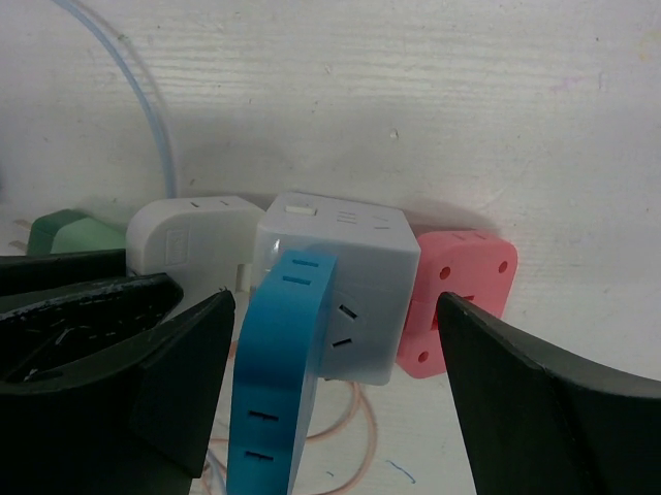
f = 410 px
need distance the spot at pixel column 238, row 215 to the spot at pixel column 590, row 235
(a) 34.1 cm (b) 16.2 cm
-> (b)
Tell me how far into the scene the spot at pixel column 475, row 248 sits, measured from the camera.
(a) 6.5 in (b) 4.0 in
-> (a)
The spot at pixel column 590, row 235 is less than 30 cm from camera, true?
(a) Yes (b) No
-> (a)
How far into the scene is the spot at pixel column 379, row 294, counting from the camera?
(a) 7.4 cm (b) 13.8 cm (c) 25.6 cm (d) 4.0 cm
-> (b)
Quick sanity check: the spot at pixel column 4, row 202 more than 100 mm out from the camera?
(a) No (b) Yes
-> (b)
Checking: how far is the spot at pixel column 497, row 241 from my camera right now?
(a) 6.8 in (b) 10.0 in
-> (a)
